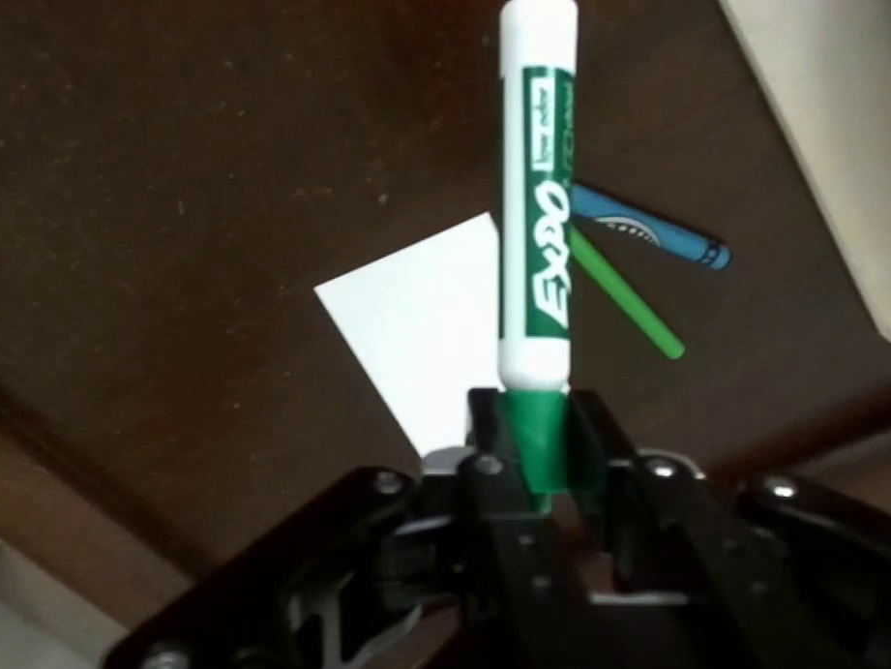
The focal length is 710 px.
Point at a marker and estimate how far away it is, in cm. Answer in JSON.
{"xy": [527, 190], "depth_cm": 15.6}
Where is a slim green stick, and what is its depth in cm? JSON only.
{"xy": [601, 272], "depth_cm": 25.5}
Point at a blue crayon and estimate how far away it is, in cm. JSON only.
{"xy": [596, 206], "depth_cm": 24.2}
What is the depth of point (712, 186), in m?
0.24
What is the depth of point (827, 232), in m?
0.25
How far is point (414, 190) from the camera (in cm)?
24.6
